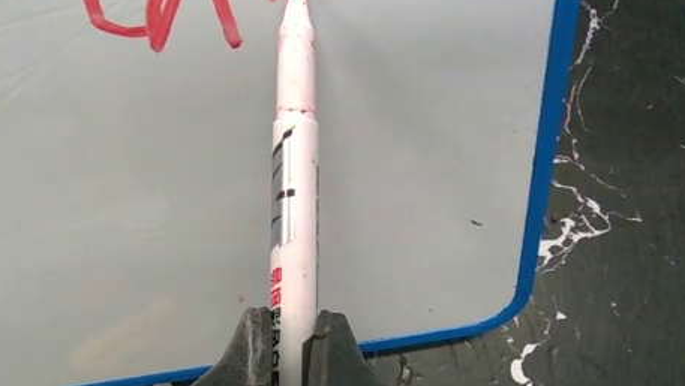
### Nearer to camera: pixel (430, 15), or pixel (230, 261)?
Pixel (430, 15).

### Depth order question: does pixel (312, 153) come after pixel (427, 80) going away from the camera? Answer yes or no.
No.

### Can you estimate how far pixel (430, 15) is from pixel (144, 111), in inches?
2.9 in.

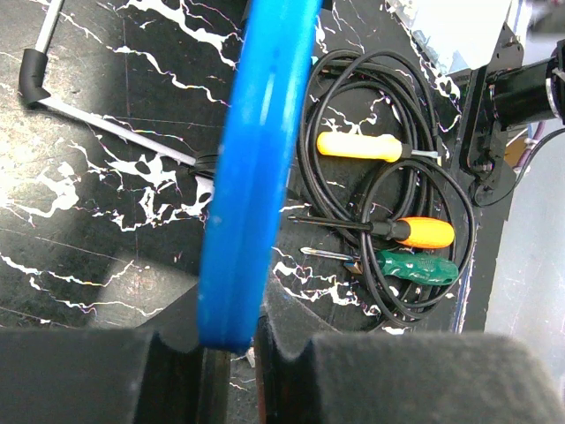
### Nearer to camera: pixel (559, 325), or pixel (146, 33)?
Pixel (146, 33).

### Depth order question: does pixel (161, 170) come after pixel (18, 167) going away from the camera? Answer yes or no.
Yes.

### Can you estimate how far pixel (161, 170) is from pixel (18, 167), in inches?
2.9 in.

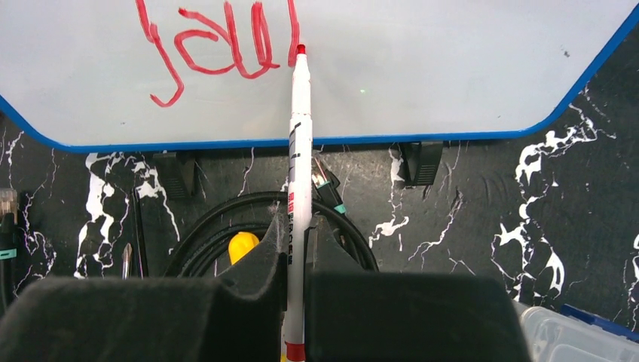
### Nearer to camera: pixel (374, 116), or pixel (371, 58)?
Pixel (371, 58).

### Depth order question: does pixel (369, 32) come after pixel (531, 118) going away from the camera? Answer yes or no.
No.

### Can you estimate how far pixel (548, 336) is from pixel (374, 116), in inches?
5.9 in.

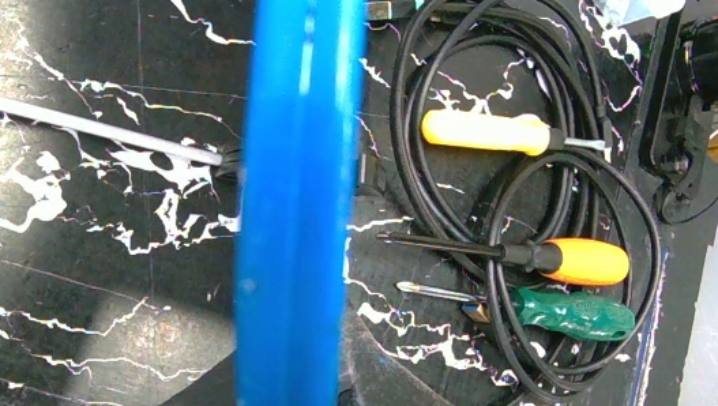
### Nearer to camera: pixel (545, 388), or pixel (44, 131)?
Pixel (44, 131).

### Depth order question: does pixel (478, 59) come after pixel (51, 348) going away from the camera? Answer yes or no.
Yes.

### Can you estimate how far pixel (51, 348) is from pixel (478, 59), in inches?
10.2 in.

